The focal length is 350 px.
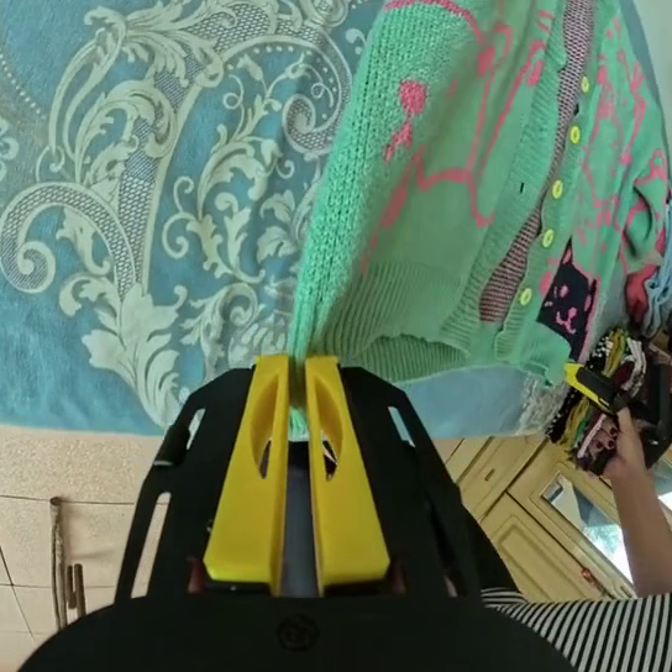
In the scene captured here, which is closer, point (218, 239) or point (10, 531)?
point (218, 239)

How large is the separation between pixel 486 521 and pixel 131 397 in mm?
2229

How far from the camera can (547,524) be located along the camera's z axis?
62.28 inches

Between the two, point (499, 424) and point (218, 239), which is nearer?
point (218, 239)

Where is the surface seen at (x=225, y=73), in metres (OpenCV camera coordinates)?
(-0.064, -0.169, 0.179)

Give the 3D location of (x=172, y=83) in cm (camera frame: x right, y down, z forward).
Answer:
(-9.3, -15.7, 16.5)

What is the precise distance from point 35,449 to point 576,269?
133.1cm

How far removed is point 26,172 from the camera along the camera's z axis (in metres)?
0.137

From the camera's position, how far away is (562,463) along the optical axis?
164.1cm

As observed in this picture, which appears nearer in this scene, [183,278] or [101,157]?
[101,157]

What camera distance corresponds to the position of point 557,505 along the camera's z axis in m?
1.579

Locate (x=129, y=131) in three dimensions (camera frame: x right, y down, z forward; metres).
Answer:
(-0.118, -0.126, 0.164)

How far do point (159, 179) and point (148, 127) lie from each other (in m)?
0.034

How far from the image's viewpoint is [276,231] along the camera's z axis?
0.817ft

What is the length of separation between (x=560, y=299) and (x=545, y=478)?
1678mm

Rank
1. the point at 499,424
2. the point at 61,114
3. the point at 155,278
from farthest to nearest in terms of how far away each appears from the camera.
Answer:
1. the point at 499,424
2. the point at 155,278
3. the point at 61,114

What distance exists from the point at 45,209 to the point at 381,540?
235 millimetres

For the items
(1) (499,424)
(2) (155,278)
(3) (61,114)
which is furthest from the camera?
(1) (499,424)

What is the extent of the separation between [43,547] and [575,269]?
174.4 centimetres

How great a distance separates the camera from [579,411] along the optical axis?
89.5cm

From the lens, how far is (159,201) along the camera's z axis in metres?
0.193

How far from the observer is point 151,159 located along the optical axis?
179 mm

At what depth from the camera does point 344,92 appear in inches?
8.96
